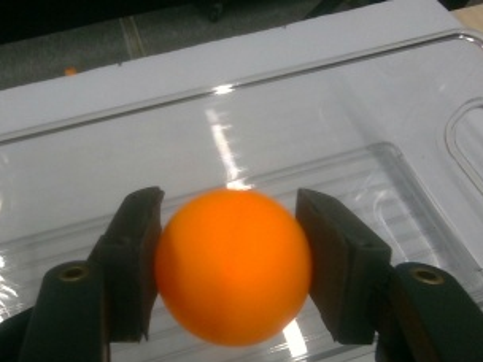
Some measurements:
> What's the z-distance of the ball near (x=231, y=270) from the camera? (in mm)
Approximately 76 mm.
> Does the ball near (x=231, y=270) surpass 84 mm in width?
No
